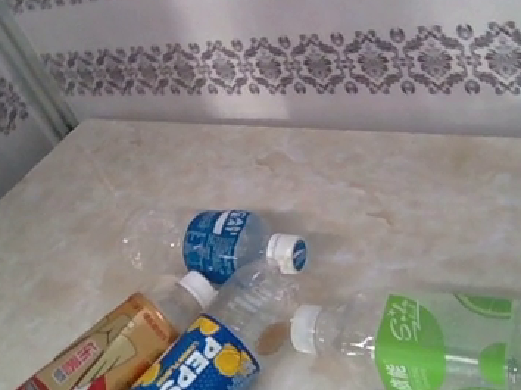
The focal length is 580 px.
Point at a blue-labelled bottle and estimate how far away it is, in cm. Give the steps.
Position in the image: (206, 242)
Endpoints: (214, 211), (214, 281)
Size in the image = 281 - 211 = 70 px
Real size ≈ 5.7 cm
Distance = focal length · real size / size in the image = 580 · 5.7 / 70 = 47.2 cm
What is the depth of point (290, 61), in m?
0.601
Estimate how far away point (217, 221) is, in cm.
46.4
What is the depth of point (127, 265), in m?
0.560
